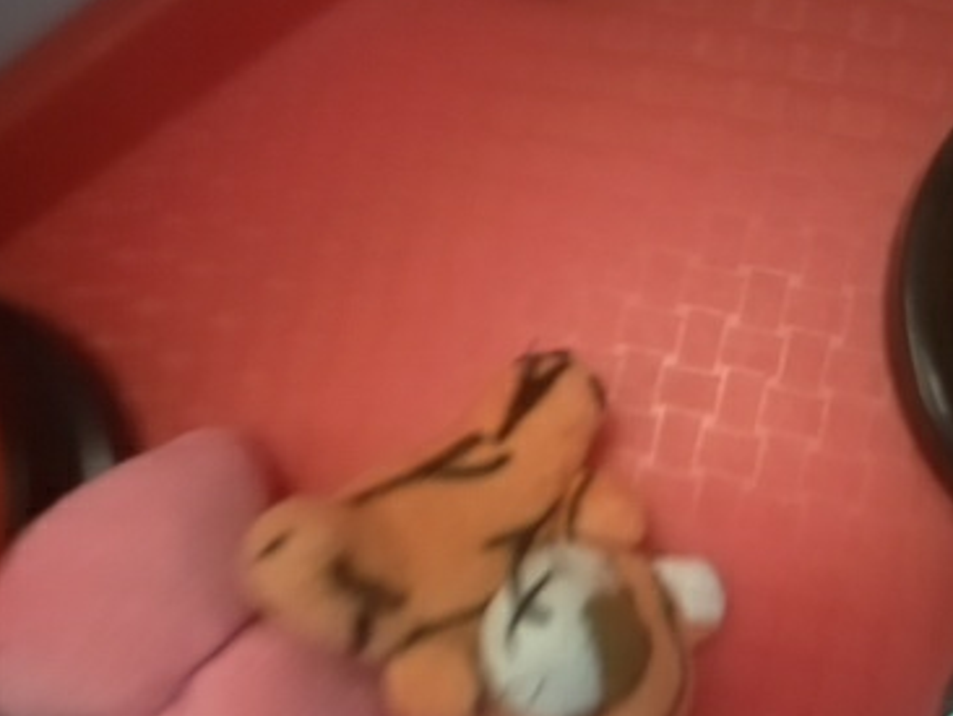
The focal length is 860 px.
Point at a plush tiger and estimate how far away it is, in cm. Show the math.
Location: (381, 571)
Opposite edges: (335, 650), (596, 377)
Size in the image = √((596 − 335)² + (650 − 377)²) = 378 px
True size ≈ 5.0 cm
Depth = focal length × true size ÷ size in the image = 860 × 5.0 ÷ 378 = 11.4 cm
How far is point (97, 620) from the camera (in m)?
0.11
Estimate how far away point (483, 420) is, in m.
0.12
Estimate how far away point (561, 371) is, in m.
0.12
